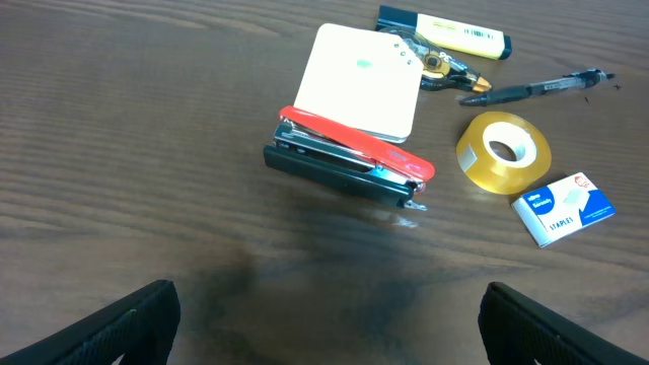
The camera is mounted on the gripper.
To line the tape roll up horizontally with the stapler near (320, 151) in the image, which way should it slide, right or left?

left

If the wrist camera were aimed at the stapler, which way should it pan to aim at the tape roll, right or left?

right

